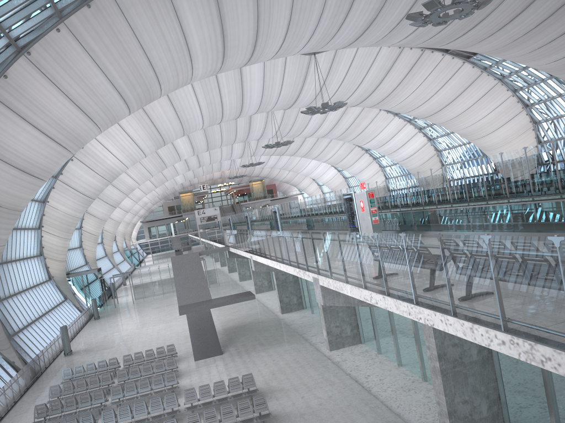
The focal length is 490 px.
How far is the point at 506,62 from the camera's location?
4376 cm

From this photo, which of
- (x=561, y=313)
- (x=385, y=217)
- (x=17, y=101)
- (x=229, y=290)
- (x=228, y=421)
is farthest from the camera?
(x=229, y=290)

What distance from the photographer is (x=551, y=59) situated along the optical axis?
35.8 meters

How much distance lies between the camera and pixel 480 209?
1290cm

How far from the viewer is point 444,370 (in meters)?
12.6

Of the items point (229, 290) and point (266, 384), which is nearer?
point (266, 384)

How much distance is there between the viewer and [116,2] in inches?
837

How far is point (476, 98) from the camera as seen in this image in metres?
49.2

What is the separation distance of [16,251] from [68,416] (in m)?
20.6

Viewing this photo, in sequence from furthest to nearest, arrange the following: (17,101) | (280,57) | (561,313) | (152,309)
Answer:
(152,309), (280,57), (17,101), (561,313)

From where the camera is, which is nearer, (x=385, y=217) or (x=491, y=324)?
(x=491, y=324)

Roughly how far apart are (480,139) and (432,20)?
1361 inches

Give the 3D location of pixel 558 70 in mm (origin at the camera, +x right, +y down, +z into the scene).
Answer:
(21211, -10850, 37658)

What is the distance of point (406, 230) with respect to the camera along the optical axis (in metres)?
17.2

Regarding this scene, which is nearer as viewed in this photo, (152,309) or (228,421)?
(228,421)

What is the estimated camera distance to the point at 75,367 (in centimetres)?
2401

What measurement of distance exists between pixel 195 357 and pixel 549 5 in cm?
2964

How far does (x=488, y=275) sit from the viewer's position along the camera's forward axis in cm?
531

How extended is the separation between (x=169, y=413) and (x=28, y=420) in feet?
24.2

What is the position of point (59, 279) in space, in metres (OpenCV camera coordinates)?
(-19.72, 6.02, 43.24)

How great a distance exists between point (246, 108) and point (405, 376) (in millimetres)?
33948

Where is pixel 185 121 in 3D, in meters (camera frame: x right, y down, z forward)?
(-8.75, -8.10, 44.20)

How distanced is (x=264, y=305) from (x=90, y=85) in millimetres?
19550
